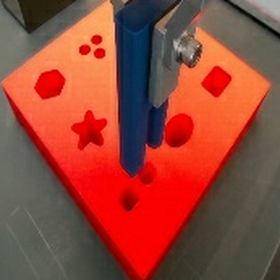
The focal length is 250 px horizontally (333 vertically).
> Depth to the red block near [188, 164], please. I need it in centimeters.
approximately 25.4 centimeters
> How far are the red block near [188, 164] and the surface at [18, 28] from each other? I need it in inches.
approximately 12.8 inches
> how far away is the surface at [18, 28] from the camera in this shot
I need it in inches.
approximately 15.7 inches
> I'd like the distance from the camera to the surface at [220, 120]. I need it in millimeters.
approximately 278 millimeters
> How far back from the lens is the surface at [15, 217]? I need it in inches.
approximately 10.7 inches
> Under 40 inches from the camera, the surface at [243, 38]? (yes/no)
yes
